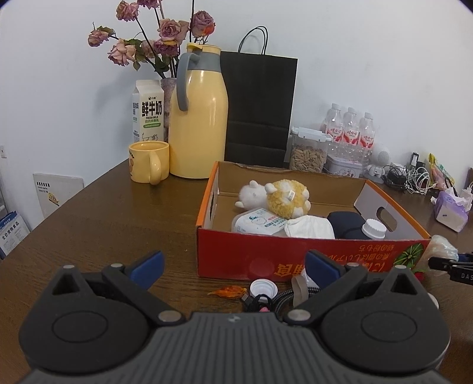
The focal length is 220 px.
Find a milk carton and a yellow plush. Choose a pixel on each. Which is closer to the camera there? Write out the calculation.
Milk carton: at (148, 95), depth ≈ 50.3 cm
Yellow plush: at (286, 196), depth ≈ 28.2 cm
Comparison: 28.2 < 50.3
Closer to the camera: yellow plush
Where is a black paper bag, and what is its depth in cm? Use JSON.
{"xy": [260, 83], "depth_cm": 54.0}
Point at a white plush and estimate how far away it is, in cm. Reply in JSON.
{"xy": [252, 196], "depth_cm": 35.7}
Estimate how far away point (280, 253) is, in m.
0.222
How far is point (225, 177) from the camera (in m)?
0.429
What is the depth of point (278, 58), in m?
0.500
